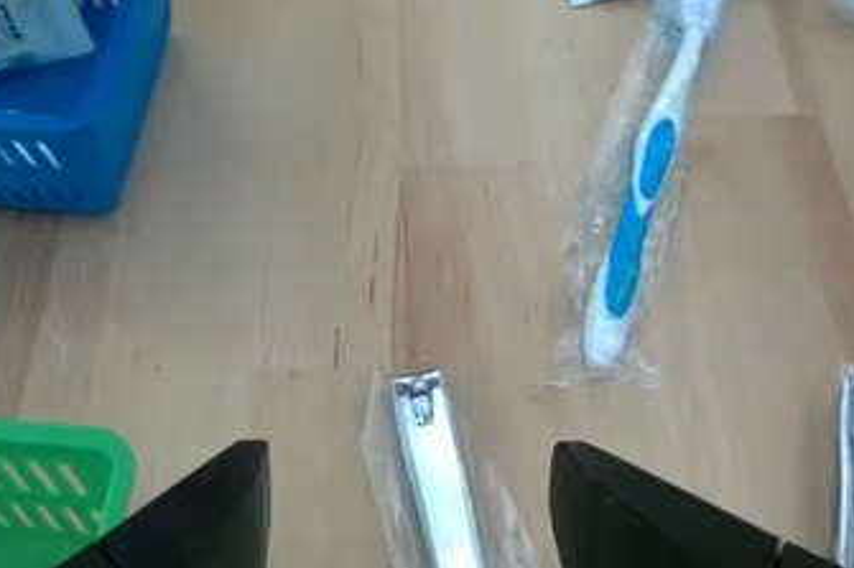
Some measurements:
How far is the blue toothbrush at (638, 179) from the tool's pointing line, up or down, in the wrist camera image?
0.016 m up
If we only count the gripper's forward direction, how far is the blue toothbrush at (638, 179) from the fingertips?
1) 0.309 m
2) 0.159 m
2
How far forward, along the gripper's axis, is the nail clipper at (442, 523) from the tips of the jaws?
1) 0.059 m
2) 0.084 m
2
to reach the blue toothbrush at (638, 179) do the jaws go right?
1) No
2) Yes
2
